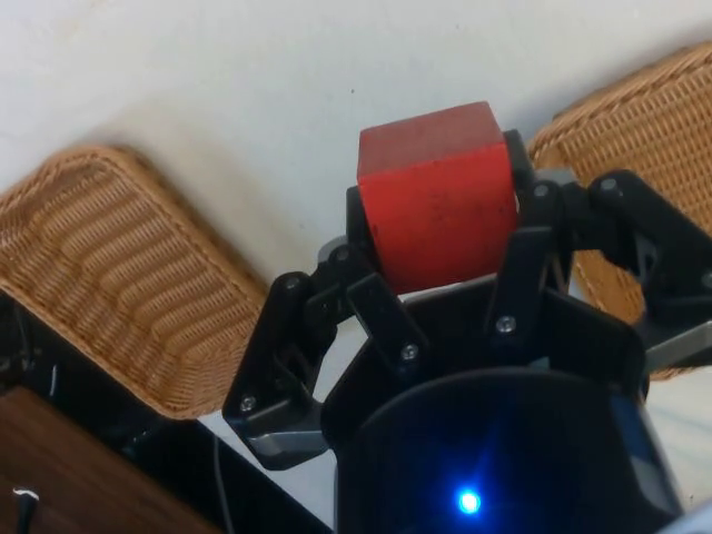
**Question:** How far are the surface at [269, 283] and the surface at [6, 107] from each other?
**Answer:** approx. 27.8 centimeters

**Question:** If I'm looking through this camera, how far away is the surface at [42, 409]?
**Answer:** approx. 91.3 centimeters

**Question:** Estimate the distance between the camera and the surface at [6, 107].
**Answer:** approx. 58.0 centimeters

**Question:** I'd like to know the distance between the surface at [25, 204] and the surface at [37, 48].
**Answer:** approx. 13.2 centimeters

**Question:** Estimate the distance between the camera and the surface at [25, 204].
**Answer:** approx. 59.0 centimeters

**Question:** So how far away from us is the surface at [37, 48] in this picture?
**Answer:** approx. 54.4 centimeters

